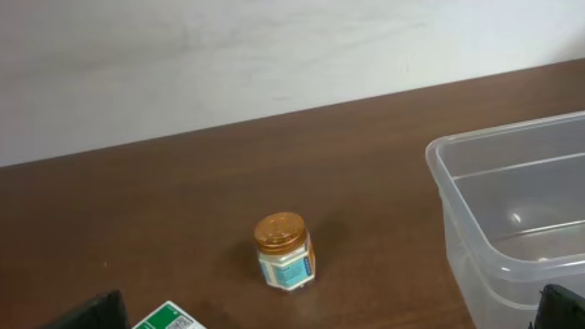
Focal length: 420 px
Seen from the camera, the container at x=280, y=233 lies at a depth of 31.4 cm.
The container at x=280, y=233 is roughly 4.1 cm across.
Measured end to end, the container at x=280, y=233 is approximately 5.9 cm.
